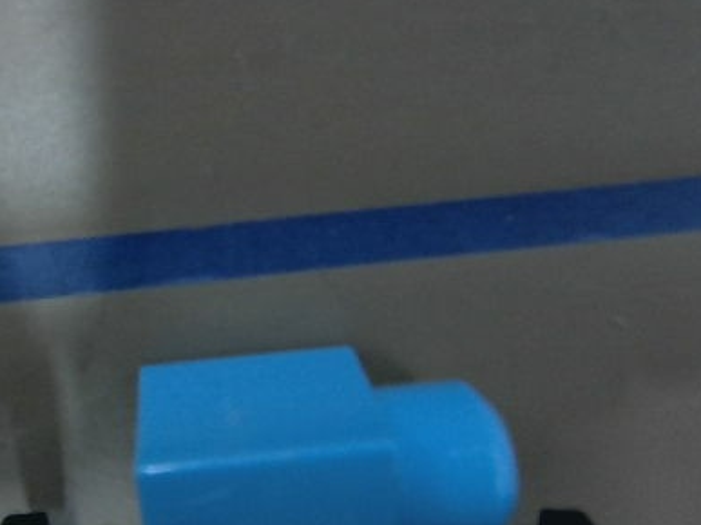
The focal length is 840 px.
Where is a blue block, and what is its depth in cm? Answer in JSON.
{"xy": [314, 502], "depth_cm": 12.3}
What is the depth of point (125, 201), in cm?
14.1
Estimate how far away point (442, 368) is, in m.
0.154
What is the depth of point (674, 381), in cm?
15.8
